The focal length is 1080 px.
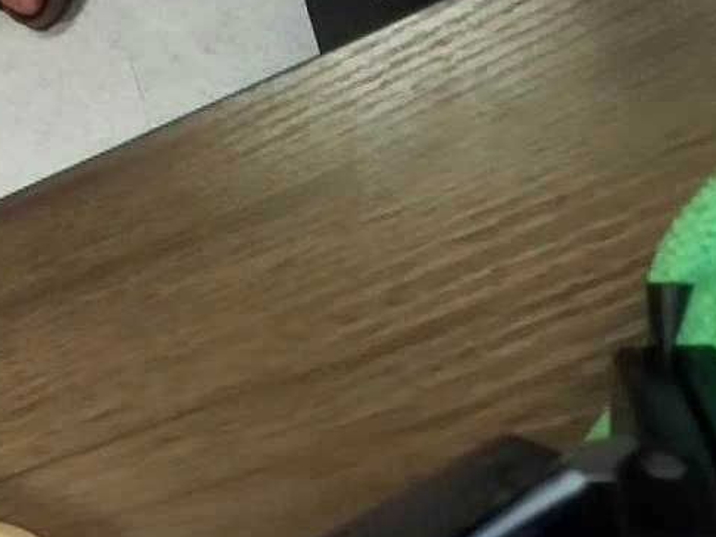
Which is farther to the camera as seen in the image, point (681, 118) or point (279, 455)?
point (279, 455)

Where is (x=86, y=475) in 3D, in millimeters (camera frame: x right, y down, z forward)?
(-65, 50, 271)

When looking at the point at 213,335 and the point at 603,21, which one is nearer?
the point at 603,21

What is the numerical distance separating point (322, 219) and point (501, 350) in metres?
0.051

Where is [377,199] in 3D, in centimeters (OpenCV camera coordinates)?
(0.5, -1.5, 24.6)

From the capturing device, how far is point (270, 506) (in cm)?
25.6

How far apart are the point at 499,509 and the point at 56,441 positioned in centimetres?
18.2

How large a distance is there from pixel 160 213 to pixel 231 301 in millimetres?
27

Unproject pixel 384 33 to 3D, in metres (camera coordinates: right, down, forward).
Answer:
(0.006, -0.053, 0.246)

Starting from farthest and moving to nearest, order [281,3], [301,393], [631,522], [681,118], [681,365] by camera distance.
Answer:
[281,3], [301,393], [681,118], [681,365], [631,522]

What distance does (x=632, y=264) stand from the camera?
0.750 ft

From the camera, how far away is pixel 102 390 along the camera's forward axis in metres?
0.269

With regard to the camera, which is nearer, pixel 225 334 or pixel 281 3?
pixel 225 334

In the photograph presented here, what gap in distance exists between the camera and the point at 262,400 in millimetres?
256

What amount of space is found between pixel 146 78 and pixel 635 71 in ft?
3.063

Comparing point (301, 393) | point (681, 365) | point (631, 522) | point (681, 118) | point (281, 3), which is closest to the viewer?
point (631, 522)

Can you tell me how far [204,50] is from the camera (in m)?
1.091

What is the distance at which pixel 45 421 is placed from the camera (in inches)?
10.79

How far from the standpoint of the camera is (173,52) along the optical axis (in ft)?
3.615

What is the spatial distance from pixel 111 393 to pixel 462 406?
8.6 cm

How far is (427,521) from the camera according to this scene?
11.5 cm

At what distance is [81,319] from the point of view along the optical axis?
0.887 feet

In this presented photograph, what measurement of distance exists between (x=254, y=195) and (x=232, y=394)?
0.154ft
